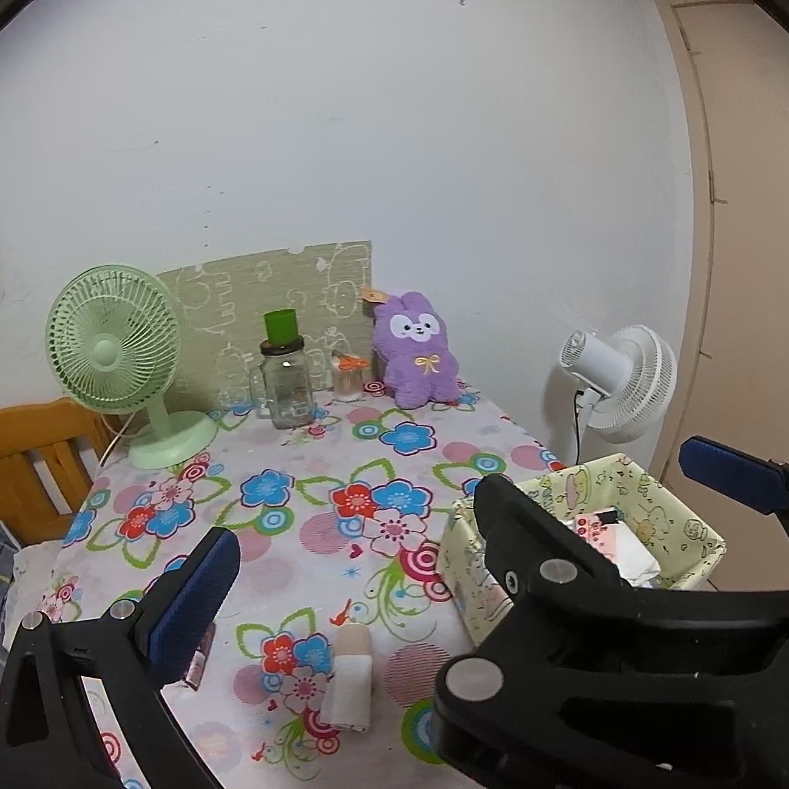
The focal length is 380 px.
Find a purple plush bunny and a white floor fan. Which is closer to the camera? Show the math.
Purple plush bunny: pixel (417, 349), depth ≈ 62.0 cm
White floor fan: pixel (629, 380), depth ≈ 69.7 cm
Depths: 62.0 < 69.7
Answer: purple plush bunny
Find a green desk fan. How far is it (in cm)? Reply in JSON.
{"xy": [116, 358], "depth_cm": 37.6}
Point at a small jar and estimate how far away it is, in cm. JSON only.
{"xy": [348, 377], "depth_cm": 64.7}
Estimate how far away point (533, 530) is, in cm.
7.4
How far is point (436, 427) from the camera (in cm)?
57.2
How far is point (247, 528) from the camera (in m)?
0.39
